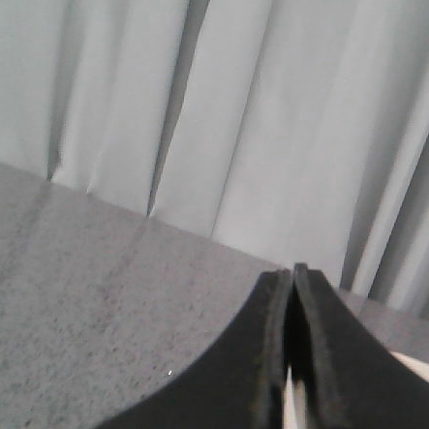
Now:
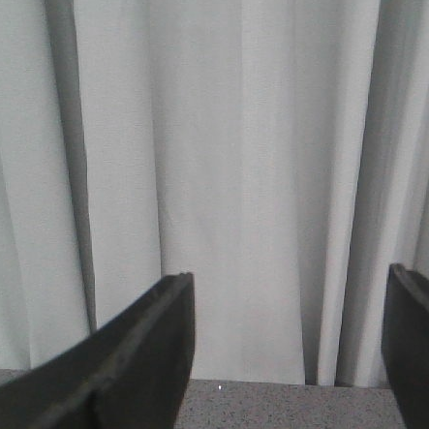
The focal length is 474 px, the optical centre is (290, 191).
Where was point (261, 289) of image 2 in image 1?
[328, 168]
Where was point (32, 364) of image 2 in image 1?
[87, 191]
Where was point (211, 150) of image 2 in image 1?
[320, 23]
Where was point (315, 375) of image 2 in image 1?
[351, 282]
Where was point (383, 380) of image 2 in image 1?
[416, 309]
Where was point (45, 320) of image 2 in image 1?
[121, 142]
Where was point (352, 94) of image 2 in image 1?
out of view
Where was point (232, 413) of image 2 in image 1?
hidden
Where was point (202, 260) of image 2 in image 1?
[279, 130]
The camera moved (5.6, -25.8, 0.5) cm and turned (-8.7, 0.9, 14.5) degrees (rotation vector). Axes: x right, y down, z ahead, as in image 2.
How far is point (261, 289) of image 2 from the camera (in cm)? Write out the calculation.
Same point in image 1: (328, 168)
Lens distortion: small
Corrected for the turn = (328, 168) rotated by (8.7, -0.9, -14.5) degrees = (305, 87)
Disparity in y = 87 − 289 = -202 px
Pixels from centre = 87 − 191 = -104 px
Depth = (focal length × move down − pixels from centre × move ahead) ÷ disparity = (474 × (-25.8) − (-104) × 0.5) ÷ (-202) = (-12229.2 − (-52)) ÷ (-202) = -12177.2 ÷ (-202) = 60.3 cm
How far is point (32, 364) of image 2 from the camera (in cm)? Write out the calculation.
Same point in image 1: (87, 191)
Lens distortion: small
Corrected for the turn = (87, 191) rotated by (8.7, -0.9, -14.5) degrees = (75, 172)
Disparity in y = 172 − 364 = -192 px
Pixels from centre = 172 − 191 = -19 px
Depth = (focal length × move down − pixels from centre × move ahead) ÷ disparity = (474 × (-25.8) − (-19) × 0.5) ÷ (-192) = (-12229.2 − (-9.5)) ÷ (-192) = -12219.7 ÷ (-192) = 63.6 cm
